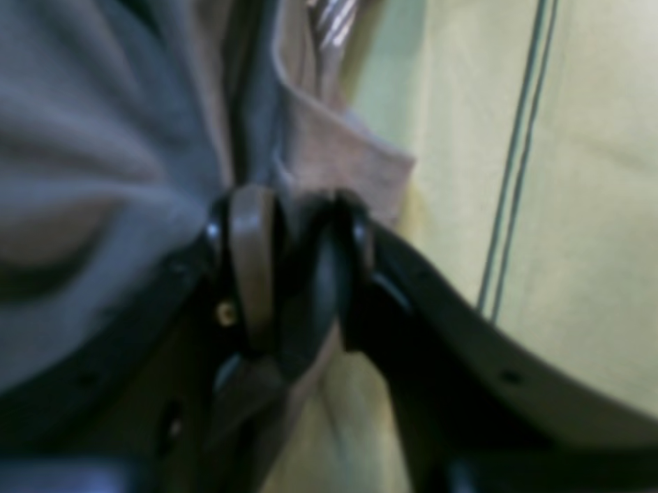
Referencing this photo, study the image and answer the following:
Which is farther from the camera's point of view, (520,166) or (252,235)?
(520,166)

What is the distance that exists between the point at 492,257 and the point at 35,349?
0.17 metres

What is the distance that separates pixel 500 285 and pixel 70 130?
0.556ft

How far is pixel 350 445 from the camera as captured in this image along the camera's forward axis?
0.14 m

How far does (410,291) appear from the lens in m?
0.08

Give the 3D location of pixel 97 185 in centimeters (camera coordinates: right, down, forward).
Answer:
(-7.1, -1.9, 11.2)

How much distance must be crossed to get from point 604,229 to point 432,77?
0.344ft

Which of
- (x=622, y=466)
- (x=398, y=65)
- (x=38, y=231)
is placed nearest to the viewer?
(x=622, y=466)

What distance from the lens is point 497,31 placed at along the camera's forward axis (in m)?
0.18

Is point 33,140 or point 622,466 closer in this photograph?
point 622,466

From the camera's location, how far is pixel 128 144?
117mm

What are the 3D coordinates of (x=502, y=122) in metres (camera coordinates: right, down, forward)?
(0.077, -0.055, 0.176)

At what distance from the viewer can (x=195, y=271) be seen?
8.3cm

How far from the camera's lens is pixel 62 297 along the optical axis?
0.361ft

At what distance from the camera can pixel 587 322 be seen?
17.5 centimetres

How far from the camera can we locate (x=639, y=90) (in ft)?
0.64

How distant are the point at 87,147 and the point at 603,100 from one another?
222 mm

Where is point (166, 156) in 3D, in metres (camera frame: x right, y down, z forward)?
(-0.053, -0.029, 0.120)

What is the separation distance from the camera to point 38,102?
0.11 m

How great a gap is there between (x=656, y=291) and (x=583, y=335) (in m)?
0.04

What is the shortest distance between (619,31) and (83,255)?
25.9 cm

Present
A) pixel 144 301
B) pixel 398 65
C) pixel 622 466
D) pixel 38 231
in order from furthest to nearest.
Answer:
pixel 398 65
pixel 38 231
pixel 144 301
pixel 622 466

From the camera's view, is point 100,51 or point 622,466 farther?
point 100,51
